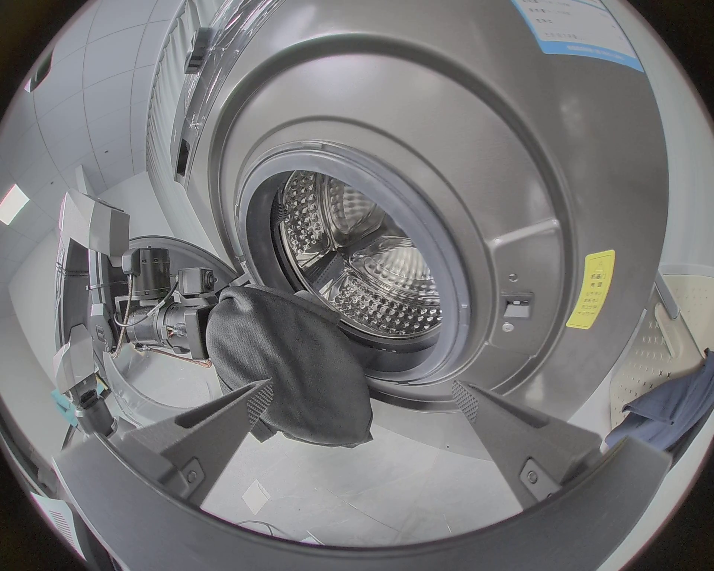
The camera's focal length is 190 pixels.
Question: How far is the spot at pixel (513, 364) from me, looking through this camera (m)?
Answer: 0.129 metres.

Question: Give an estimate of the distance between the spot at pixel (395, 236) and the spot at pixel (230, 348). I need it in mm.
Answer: 417 millimetres.

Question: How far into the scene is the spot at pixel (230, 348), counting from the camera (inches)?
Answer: 5.2 inches.

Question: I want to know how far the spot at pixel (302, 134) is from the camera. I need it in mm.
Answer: 121 millimetres.

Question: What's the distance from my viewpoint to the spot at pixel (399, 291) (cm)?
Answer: 51.8 centimetres.

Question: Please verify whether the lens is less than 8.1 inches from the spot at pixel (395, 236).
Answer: No.

